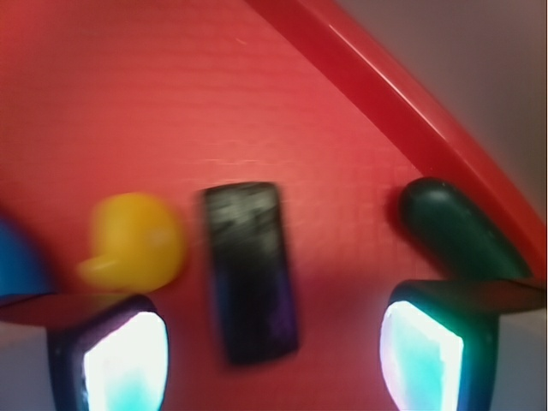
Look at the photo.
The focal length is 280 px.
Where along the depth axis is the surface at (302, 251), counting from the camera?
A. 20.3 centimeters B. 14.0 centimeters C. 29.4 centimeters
B
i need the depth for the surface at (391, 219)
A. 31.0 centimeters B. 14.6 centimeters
B
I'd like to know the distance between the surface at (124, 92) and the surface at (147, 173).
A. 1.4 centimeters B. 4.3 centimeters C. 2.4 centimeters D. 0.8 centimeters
B
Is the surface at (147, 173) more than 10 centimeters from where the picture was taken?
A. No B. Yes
B
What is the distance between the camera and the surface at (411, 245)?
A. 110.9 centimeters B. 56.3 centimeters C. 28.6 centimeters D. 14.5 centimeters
D
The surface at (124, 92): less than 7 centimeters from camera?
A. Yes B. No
B
